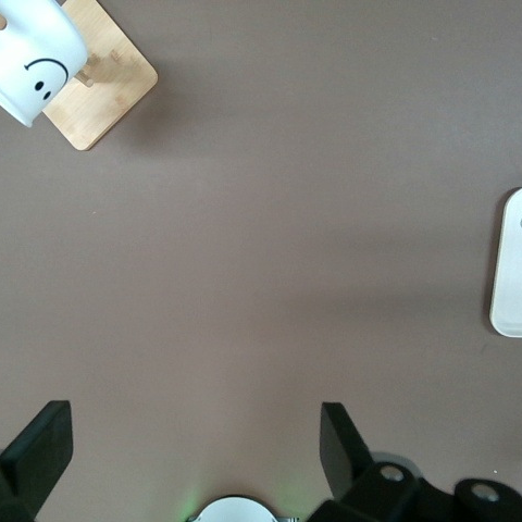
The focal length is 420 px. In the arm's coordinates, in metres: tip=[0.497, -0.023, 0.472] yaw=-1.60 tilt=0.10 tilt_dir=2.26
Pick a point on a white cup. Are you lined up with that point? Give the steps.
White cup: pixel (22, 64)
Spot straight below the gripper: (240, 257)
Gap right in the picture ≈ -0.160 m
Gap up in the picture ≈ 0.195 m
Picture right, in the arm's axes = (cos(yaw), sin(yaw)) = (cos(-1.60), sin(-1.60)) = (-0.029, -1.000)
Picture up, in the arm's axes = (-sin(yaw), cos(yaw)) = (1.000, -0.029)
Move = gap right × picture right + gap up × picture up = -0.160 × (-0.029, -1.000) + 0.195 × (1.000, -0.029) = (0.200, 0.154) m
Goal = tip + move = (0.497, -0.023) + (0.200, 0.154) = (0.697, 0.131) m
Distance to move = √(0.200² + 0.154²) = 0.252 m
Lined up (within 0.02 m)? 0.252 ≥ 0.02, so no
